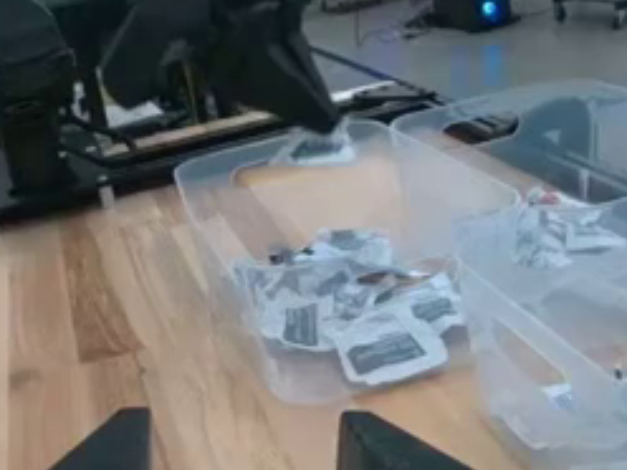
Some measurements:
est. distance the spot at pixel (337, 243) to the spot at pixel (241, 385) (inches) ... 5.9
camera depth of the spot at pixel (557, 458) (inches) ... 12.7
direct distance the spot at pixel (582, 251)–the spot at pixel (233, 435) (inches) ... 9.4
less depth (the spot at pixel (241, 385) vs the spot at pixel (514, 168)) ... spot at pixel (241, 385)
